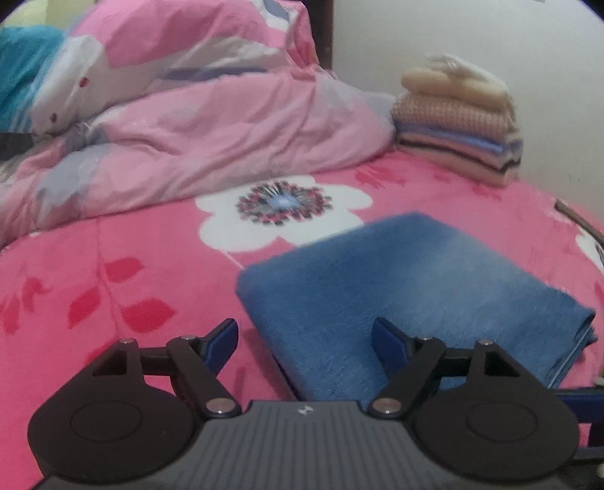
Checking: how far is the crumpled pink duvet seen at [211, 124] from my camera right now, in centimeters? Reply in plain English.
It's about 45.3cm away.
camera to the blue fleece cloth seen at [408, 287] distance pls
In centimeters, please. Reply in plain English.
The camera is 18.4cm from the blue fleece cloth seen at [408, 287].
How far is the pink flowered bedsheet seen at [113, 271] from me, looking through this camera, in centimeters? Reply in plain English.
I'd estimate 26.3cm.
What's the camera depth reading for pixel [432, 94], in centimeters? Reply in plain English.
The depth is 49.4cm.
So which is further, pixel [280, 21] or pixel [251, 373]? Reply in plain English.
Pixel [280, 21] is deeper.
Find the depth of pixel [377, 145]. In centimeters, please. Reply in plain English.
Depth: 55.1cm.
